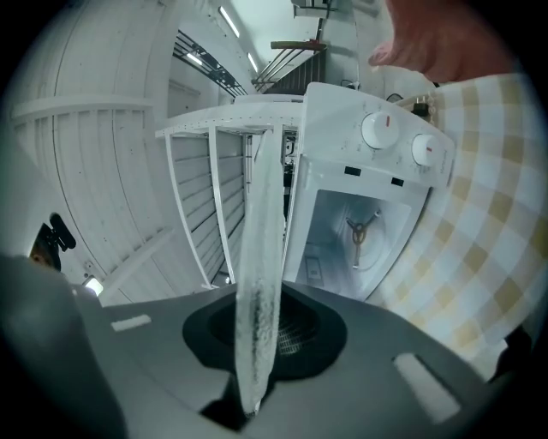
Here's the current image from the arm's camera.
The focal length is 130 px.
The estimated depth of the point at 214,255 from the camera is 70.8 inches.
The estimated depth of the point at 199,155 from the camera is 46.6 inches.
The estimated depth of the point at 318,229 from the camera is 19.7 inches.
